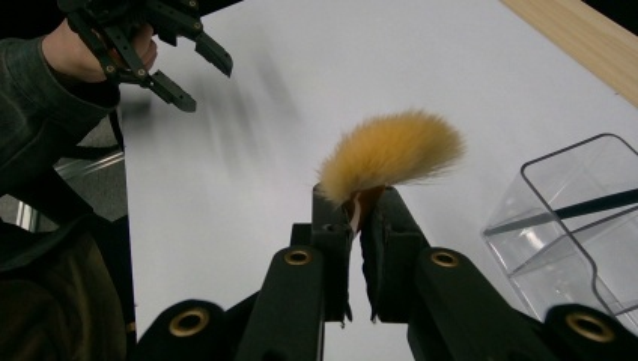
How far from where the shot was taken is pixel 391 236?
75 mm

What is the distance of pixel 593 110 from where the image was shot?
1.011ft

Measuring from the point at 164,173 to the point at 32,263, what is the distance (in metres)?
0.204

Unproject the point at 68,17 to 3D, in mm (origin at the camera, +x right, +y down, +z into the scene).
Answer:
(-202, -133, 262)

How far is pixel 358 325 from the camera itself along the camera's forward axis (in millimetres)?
256

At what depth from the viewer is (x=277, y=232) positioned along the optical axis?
0.308 meters

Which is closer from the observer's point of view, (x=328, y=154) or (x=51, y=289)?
(x=328, y=154)

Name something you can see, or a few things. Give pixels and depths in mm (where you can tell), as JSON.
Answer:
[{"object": "clear plastic divided holder", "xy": [552, 226]}, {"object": "smooth white tabletop", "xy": [249, 151], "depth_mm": 362}]

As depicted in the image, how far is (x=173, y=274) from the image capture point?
30.8 cm

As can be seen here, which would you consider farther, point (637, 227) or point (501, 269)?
point (501, 269)

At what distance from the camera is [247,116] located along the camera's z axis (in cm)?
38.8

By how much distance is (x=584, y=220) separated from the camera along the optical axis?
22.4cm

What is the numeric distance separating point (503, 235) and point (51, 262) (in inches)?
20.03

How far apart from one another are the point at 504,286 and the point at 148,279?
0.313m

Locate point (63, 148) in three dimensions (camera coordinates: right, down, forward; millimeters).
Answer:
(-307, -41, 392)

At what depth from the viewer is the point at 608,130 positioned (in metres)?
0.297

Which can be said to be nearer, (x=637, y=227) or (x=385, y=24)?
(x=637, y=227)

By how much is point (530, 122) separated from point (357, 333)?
0.833 ft
